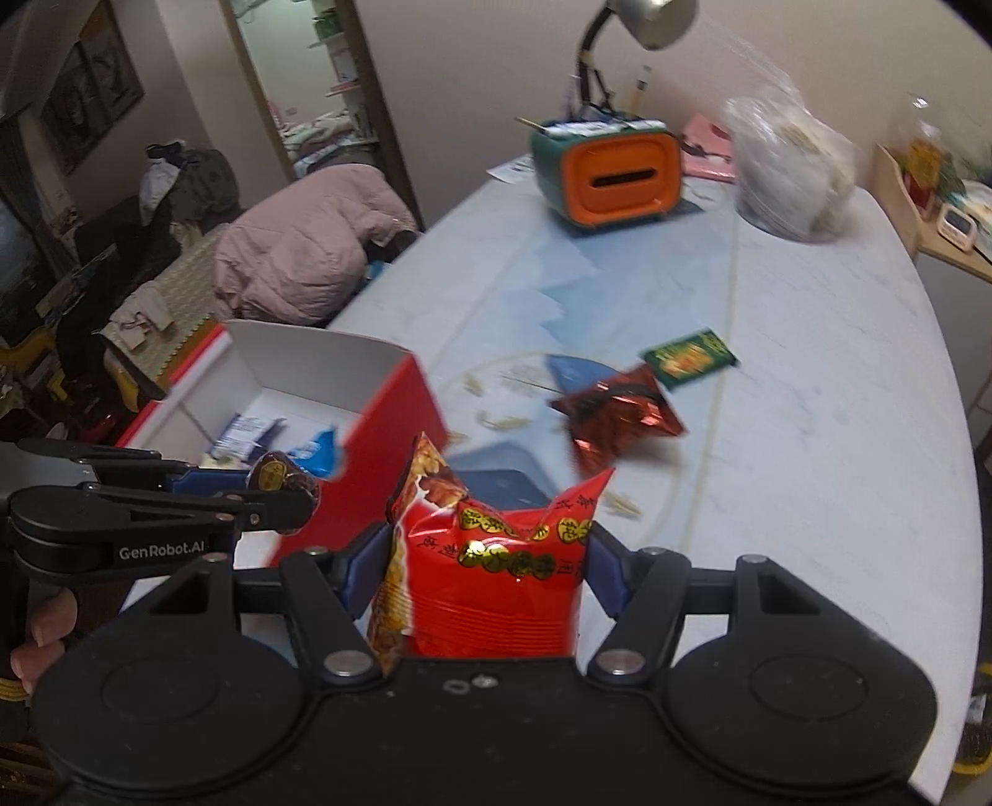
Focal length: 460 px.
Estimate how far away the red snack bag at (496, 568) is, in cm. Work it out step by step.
True size ≈ 5.2 cm
Edges: (394, 549), (580, 584)
Size in pixels = √((580 - 394)² + (584 - 549)²) = 189 px
Distance from the camera = focal length × true size / size in pixels = 460 × 5.2 / 189 = 12.7 cm
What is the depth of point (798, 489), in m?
0.309
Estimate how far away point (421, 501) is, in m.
0.130
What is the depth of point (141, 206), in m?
1.616
